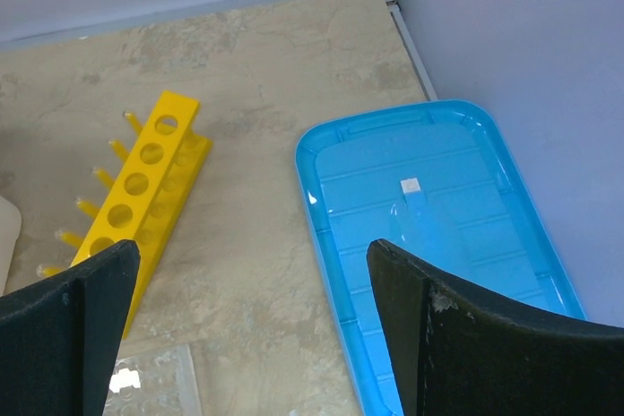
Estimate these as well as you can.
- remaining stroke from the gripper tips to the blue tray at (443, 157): 0.237m
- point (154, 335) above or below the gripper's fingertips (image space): below
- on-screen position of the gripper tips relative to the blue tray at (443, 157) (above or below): below
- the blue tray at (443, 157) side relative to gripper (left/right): right
